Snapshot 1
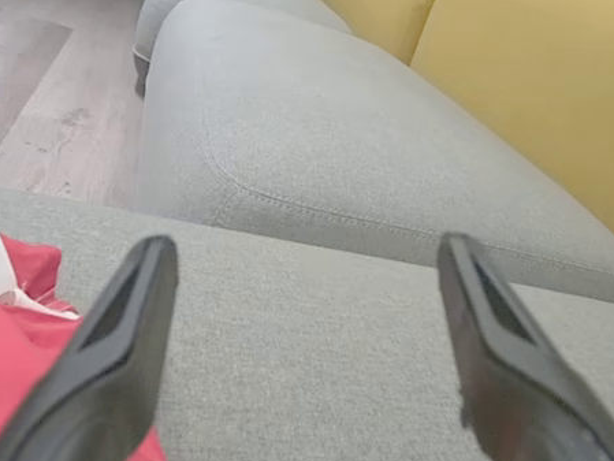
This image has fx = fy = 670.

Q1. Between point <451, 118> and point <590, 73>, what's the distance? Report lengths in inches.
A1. The distance is about 9 inches.

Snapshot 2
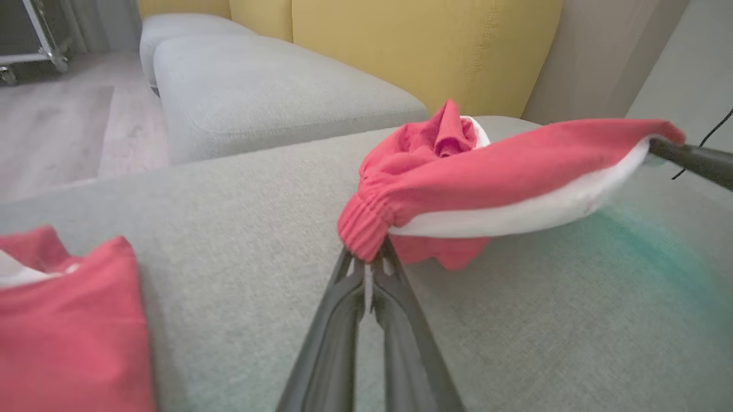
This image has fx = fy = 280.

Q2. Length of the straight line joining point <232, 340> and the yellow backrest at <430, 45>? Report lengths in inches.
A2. Around 31 inches, point to point.

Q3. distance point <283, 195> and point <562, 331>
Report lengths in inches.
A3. The distance is about 9 inches.

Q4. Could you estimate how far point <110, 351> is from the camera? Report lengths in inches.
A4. Close to 5 inches.

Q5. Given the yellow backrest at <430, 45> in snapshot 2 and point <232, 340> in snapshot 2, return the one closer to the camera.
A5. Should be point <232, 340> in snapshot 2.

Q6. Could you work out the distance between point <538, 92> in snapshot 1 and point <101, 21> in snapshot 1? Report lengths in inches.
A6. About 69 inches apart.

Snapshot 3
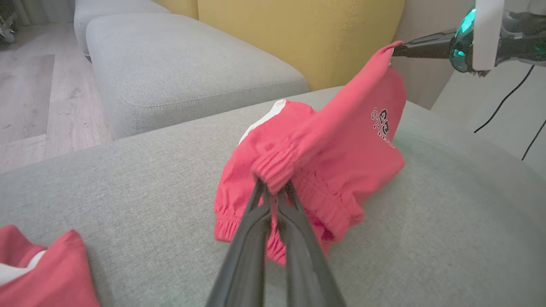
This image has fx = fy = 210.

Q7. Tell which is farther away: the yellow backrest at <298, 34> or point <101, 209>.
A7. The yellow backrest at <298, 34>, by depth.

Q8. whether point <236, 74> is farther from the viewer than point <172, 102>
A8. yes

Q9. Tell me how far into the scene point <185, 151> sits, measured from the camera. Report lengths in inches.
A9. That's 11 inches.

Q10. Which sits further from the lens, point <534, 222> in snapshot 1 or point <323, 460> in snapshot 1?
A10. Looks like point <534, 222> in snapshot 1.

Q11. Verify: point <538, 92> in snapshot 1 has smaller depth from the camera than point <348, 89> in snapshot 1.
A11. no

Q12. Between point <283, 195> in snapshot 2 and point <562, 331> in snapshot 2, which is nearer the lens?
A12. The closer one is point <562, 331> in snapshot 2.

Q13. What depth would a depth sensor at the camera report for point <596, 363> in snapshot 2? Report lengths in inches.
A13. That's 6 inches.

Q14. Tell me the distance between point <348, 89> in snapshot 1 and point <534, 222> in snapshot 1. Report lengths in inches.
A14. Somewhere around 14 inches.

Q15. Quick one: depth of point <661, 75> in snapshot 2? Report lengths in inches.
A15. I'd estimate 30 inches.

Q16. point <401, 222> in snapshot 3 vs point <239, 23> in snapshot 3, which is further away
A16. It would be point <239, 23> in snapshot 3.

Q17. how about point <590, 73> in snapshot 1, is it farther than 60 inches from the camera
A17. no

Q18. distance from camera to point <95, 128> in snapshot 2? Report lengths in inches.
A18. It's 45 inches away.

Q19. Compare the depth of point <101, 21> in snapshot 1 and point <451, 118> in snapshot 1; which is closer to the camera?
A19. Point <451, 118> in snapshot 1, I think.

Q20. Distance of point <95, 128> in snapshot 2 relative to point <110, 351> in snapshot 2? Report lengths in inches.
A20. They're about 60 inches apart.

